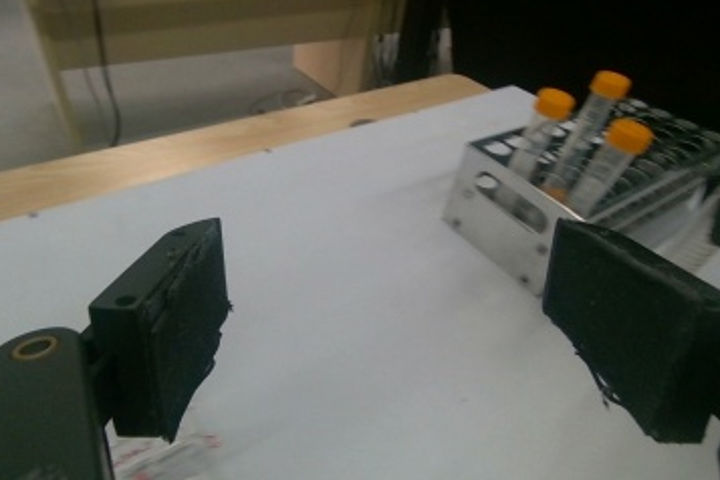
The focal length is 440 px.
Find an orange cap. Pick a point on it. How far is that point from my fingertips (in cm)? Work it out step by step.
Where the fingertips would meet: pixel (379, 245), depth: about 11.2 cm
Orange cap: pixel (630, 134), depth: about 24.3 cm
Forward = object depth - fingertip depth = 24.3 - 11.2 = 13.1 cm
Right of the fingertips: about 15.2 cm
Down from the fingertips: about -6.0 cm
Straight-line distance = sqrt(forward^2 + right^2 + down^2) = sqrt(13.1^2 + 15.2^2 + (-6.0)^2) = 20.9 cm
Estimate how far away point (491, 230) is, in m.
0.331
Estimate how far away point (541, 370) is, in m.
0.270
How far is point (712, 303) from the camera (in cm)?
6.4
